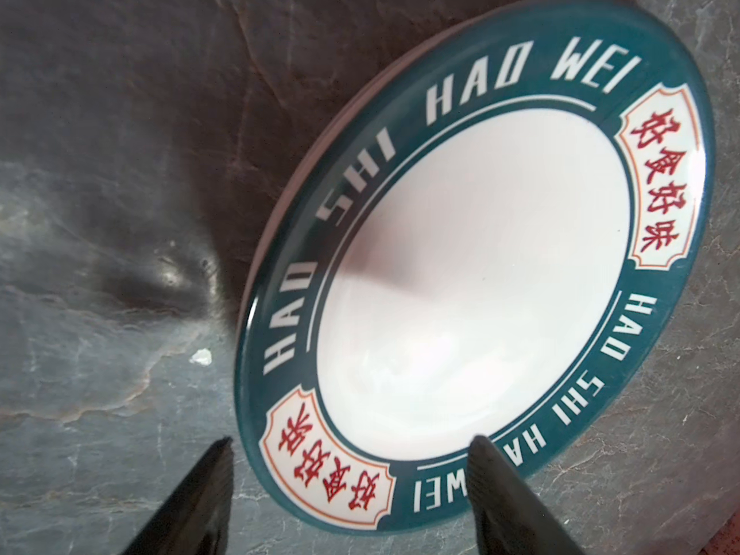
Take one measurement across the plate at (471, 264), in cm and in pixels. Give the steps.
Actual size ≈ 16.5 cm
Edges: (287, 508), (654, 18)
Size in the image = √((654 - 287)² + (508 - 18)²) = 612 px
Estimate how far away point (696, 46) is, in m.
0.154
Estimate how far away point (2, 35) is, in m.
0.078
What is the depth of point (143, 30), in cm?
8.6
